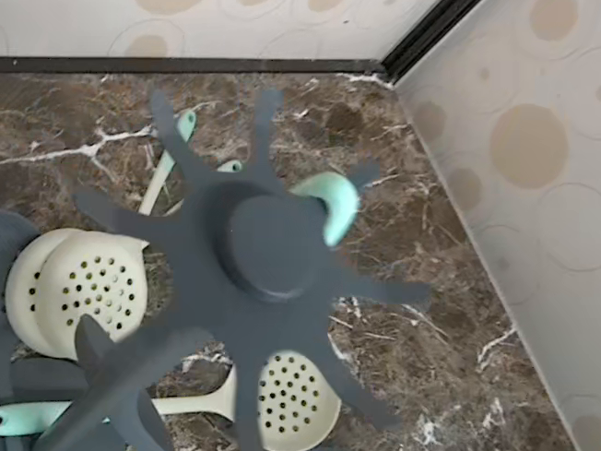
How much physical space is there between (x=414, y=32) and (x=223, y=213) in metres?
0.861

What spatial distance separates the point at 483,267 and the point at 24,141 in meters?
0.600

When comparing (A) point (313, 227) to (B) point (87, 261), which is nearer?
(A) point (313, 227)

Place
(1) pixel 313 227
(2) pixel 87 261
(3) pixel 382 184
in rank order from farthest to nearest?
(3) pixel 382 184
(2) pixel 87 261
(1) pixel 313 227

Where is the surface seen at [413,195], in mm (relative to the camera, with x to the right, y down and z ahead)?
(140, -40, 863)

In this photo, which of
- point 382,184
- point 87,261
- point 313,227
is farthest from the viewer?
point 382,184

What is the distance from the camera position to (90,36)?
2.199 ft

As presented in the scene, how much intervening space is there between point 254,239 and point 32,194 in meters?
0.467

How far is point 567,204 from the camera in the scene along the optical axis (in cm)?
85.9

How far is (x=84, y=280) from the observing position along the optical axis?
496 millimetres

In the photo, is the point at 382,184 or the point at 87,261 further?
the point at 382,184

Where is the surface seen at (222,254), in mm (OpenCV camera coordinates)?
(-21, 7, 162)

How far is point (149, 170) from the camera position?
2.117 feet

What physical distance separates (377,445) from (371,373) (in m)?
0.068

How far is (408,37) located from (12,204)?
653 mm

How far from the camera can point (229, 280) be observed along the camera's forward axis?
0.532 ft

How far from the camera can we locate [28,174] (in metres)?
0.565

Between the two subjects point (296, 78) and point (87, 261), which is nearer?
point (87, 261)

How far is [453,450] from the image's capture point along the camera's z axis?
71.6 cm

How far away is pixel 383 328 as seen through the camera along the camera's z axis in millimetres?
735

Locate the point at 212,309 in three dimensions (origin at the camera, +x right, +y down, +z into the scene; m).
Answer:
(-0.024, 0.020, 0.159)

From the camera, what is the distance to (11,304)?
484 mm

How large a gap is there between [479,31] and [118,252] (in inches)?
24.82
